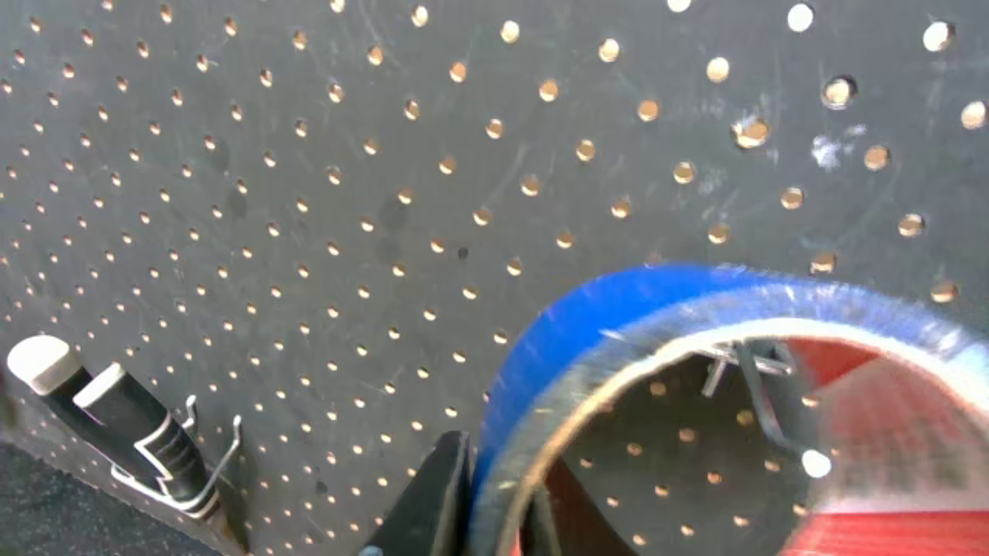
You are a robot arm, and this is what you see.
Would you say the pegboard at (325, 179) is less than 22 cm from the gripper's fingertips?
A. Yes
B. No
A
